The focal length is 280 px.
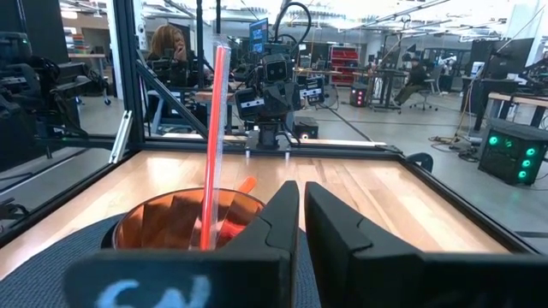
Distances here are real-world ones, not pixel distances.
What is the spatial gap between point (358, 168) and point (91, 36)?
468.1cm

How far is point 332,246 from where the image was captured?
7.2cm

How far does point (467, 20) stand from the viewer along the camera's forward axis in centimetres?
454.8

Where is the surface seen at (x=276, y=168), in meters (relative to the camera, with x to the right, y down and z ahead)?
(0.011, 0.037, 0.716)

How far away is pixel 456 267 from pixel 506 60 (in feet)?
15.426

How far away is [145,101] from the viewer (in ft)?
2.569

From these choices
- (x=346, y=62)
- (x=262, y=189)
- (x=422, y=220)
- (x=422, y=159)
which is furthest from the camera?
(x=346, y=62)

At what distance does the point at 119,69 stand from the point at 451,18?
215.98 inches

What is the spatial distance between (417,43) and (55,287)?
5556 millimetres

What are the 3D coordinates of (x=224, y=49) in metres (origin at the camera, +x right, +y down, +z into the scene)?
(-0.037, -0.081, 0.220)

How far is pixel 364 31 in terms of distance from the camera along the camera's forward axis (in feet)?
15.159

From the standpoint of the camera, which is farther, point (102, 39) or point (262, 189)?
point (102, 39)

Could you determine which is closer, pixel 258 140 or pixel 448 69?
pixel 258 140

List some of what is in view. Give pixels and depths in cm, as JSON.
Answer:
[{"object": "thin red stick", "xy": [212, 145], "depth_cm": 21.4}]

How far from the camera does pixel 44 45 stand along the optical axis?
2.399 metres

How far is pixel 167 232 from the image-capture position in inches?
7.57

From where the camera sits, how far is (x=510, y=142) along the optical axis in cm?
281.7

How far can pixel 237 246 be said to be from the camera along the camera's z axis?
61mm
